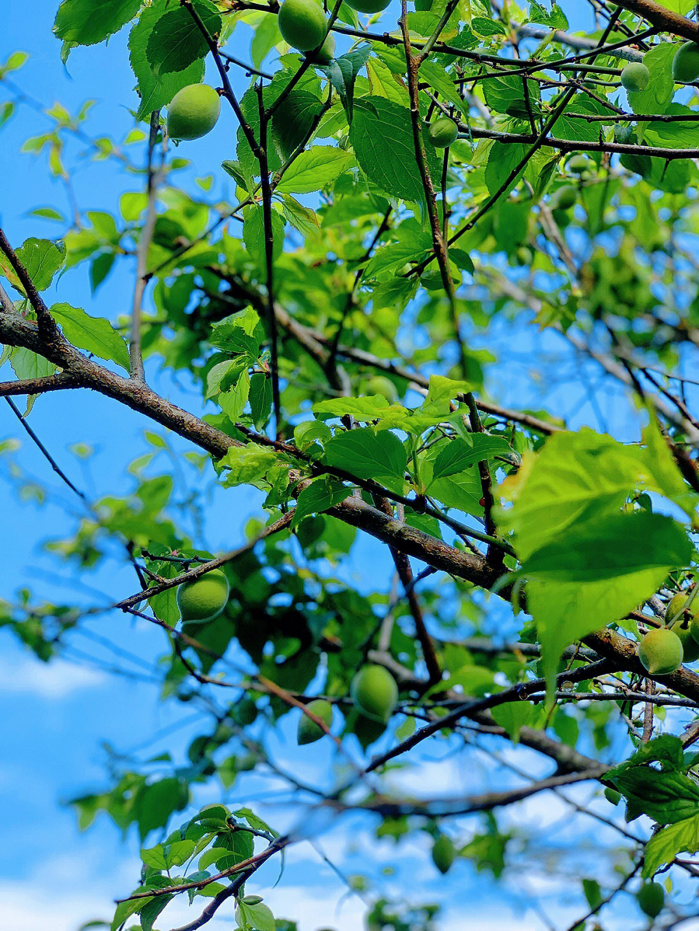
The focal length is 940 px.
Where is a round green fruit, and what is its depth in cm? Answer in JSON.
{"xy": [193, 112], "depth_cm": 43.7}
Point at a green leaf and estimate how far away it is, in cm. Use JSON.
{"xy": [392, 154], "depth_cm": 44.8}
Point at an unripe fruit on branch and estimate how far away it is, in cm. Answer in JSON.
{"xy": [203, 597], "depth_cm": 49.2}
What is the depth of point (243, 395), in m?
0.520
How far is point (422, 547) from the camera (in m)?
0.460
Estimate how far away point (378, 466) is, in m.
0.445
